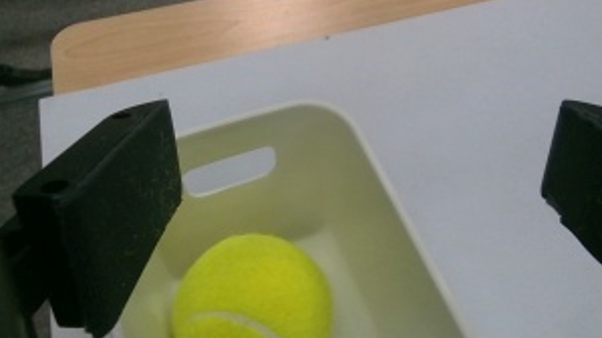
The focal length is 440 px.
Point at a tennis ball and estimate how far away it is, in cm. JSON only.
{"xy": [250, 314], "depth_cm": 15.7}
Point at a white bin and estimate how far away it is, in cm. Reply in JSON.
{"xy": [411, 252], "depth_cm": 14.9}
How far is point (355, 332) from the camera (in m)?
0.212
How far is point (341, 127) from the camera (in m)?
0.175
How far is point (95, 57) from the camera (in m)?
0.342
